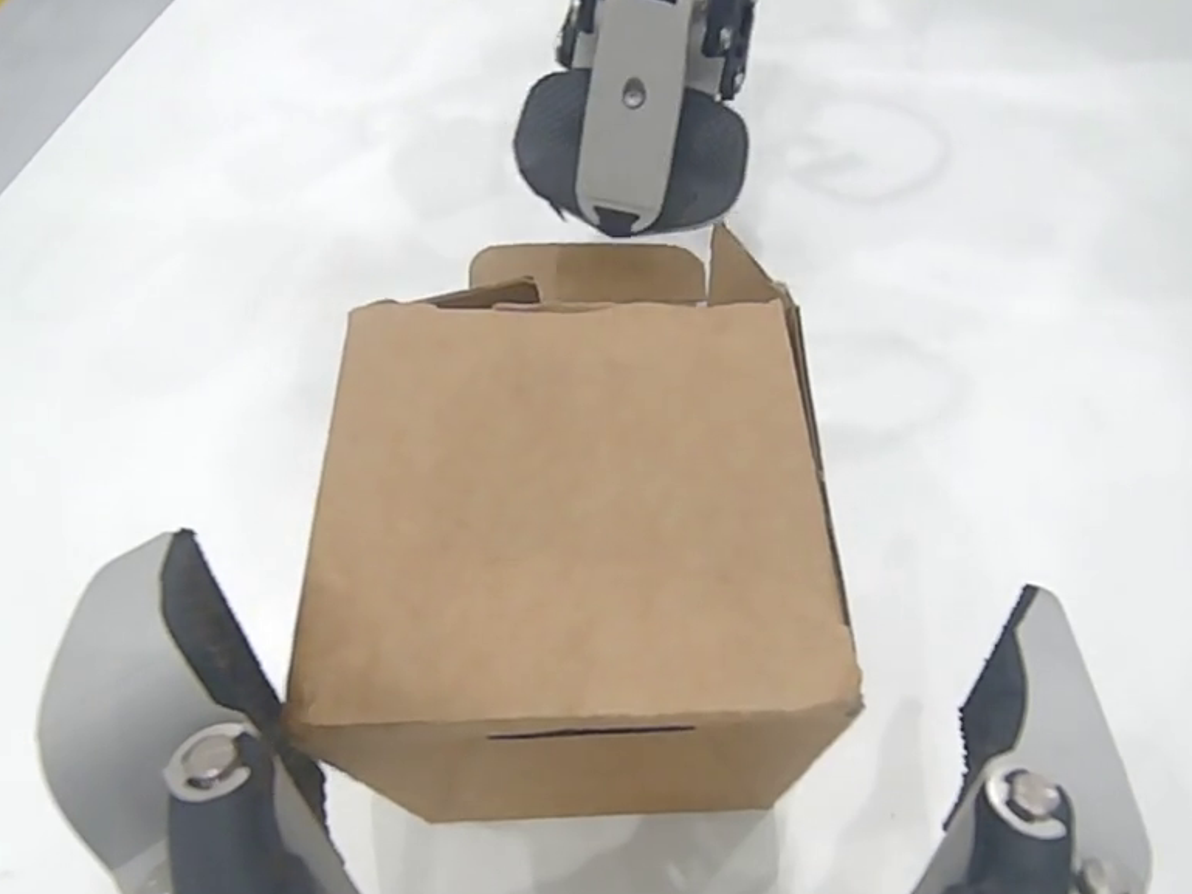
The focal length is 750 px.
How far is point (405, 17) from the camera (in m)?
0.327
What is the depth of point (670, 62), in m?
0.161
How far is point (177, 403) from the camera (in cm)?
22.6
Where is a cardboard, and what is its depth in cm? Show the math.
Position in the image: (574, 594)
Edge pixels: (313, 537), (828, 516)
Apparent span = sqrt((828 - 313)**2 + (537 - 516)**2) = 515 px
Physical span ~ 7.8 cm
Distance = focal length * physical span / apparent span = 750 * 7.8 / 515 = 11.4 cm
